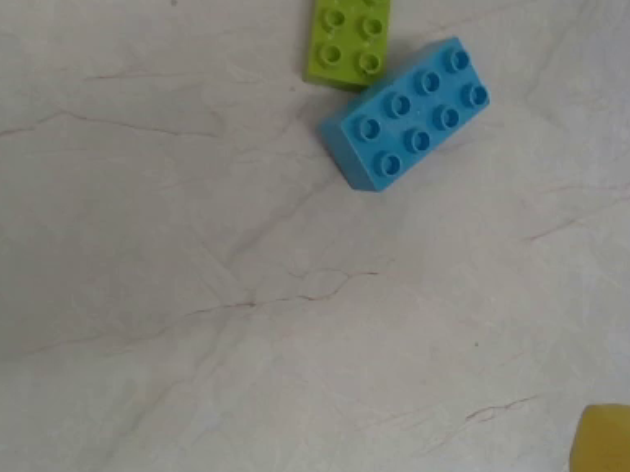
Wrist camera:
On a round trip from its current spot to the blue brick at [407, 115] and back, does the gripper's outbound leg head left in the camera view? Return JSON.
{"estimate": "no"}
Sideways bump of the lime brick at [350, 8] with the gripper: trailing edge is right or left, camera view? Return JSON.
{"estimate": "left"}
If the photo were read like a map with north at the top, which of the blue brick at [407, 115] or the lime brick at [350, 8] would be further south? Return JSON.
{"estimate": "the blue brick"}
